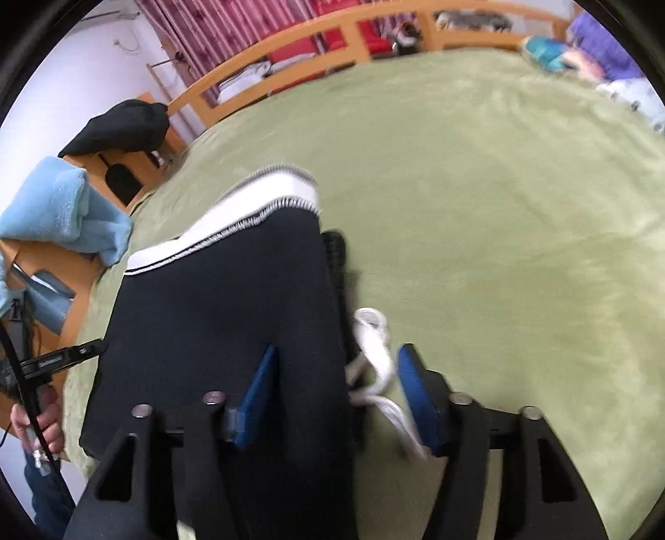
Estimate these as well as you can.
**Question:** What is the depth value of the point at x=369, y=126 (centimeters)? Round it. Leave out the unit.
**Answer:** 37

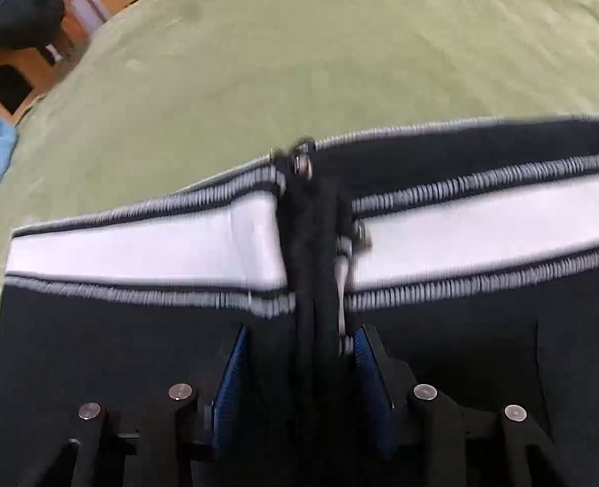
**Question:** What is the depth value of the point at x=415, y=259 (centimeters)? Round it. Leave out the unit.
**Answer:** 11

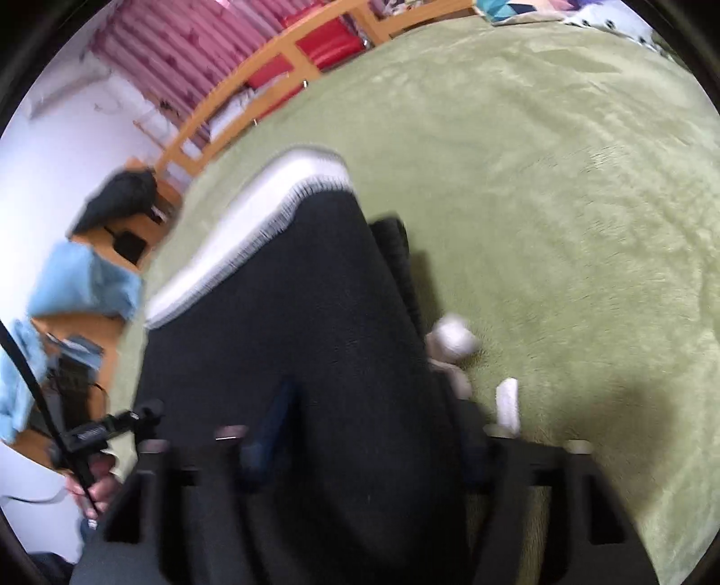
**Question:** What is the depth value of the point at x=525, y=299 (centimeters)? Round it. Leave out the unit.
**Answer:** 12

